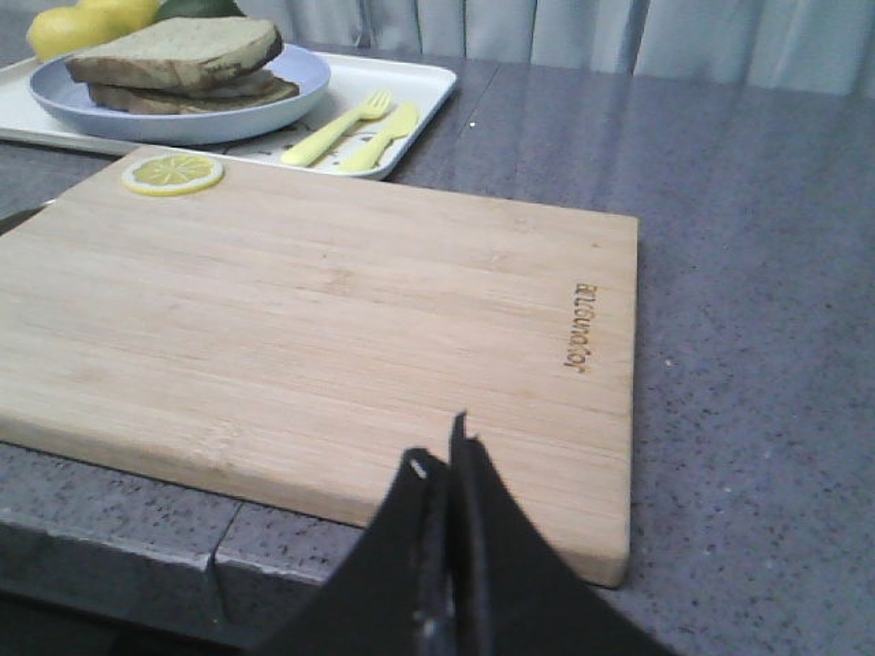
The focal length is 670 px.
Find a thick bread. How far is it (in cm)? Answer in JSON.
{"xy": [178, 55], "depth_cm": 48.0}
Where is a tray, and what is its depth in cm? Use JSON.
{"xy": [424, 85], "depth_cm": 63.7}
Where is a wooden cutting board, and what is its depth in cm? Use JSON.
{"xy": [253, 338], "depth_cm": 29.2}
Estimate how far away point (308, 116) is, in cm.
55.9
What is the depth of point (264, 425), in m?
0.250
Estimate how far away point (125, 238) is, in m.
0.358
